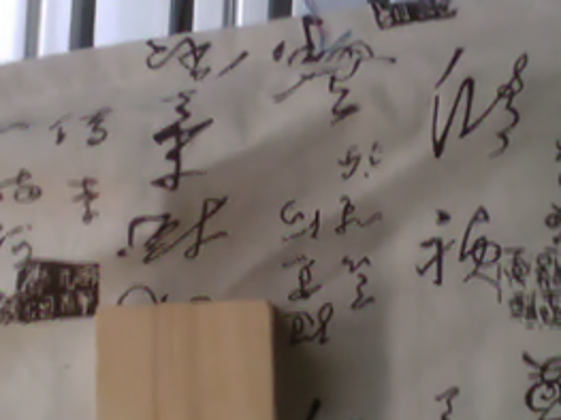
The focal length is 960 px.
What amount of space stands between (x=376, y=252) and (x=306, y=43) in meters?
0.087

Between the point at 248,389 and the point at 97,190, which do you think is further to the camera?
the point at 97,190

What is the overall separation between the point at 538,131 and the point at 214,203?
0.124 meters

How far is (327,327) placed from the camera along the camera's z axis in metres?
0.369

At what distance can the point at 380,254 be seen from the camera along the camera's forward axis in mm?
371

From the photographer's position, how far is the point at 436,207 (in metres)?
0.369

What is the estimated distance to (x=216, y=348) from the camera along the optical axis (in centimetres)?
31.3

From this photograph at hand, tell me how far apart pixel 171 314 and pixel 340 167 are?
8.7 cm

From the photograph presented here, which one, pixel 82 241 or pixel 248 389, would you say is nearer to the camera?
pixel 248 389

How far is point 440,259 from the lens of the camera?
36.9cm

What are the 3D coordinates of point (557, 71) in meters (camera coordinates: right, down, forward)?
(0.100, -0.050, 0.345)

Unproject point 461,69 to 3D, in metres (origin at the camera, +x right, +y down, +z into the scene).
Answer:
(0.065, -0.050, 0.343)

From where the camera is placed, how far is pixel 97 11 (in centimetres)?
39.2

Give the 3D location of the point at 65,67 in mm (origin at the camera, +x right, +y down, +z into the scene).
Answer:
(-85, -57, 386)

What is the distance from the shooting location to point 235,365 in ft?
1.024

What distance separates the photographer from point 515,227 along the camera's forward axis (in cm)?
36.8

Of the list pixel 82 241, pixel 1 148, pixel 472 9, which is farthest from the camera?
pixel 472 9

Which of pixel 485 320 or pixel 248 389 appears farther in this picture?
pixel 485 320

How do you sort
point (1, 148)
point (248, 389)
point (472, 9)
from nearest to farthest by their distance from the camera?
point (248, 389), point (1, 148), point (472, 9)

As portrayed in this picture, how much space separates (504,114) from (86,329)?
0.178 m

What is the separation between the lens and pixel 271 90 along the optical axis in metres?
0.346

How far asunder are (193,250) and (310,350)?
0.059m

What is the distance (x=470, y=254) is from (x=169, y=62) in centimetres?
14.0
